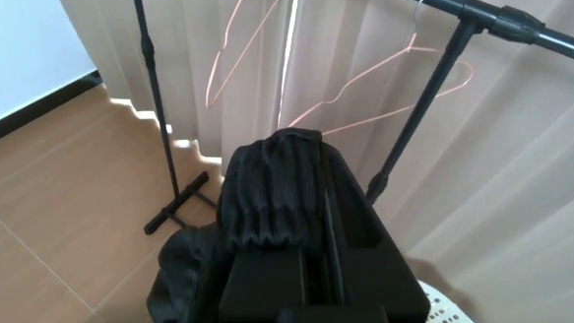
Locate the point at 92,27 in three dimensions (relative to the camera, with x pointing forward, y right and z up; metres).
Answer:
(1.499, -0.925, 0.638)

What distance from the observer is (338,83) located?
92.9 centimetres

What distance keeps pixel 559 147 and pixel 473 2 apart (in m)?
0.498

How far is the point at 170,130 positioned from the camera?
5.959ft

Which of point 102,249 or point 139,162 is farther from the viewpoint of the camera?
point 139,162

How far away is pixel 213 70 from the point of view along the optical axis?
1.162m

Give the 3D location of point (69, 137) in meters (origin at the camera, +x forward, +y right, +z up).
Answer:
(1.739, -1.199, 0.133)

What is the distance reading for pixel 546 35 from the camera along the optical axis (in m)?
0.367

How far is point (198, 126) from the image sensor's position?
1.539m

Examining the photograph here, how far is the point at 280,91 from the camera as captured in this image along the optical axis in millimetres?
1056

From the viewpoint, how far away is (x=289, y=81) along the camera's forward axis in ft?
3.278

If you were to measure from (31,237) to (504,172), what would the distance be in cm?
176.9

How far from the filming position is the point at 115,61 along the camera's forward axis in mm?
1615

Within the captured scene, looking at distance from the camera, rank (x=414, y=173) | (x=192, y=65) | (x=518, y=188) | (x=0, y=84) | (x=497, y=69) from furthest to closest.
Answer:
(x=0, y=84) > (x=192, y=65) > (x=414, y=173) > (x=518, y=188) > (x=497, y=69)

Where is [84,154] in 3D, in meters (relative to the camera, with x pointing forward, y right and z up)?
(1.683, -1.079, 0.040)

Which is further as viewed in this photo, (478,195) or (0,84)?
(0,84)

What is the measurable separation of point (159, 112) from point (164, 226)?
607 mm

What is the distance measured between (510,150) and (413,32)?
0.356 m

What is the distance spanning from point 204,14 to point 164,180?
0.900 metres

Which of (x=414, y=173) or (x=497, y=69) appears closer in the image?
(x=497, y=69)

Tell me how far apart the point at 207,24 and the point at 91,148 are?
109.1 cm

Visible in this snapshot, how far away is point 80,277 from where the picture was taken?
1.289 meters

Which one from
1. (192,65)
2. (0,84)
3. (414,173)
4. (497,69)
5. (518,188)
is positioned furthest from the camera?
(0,84)
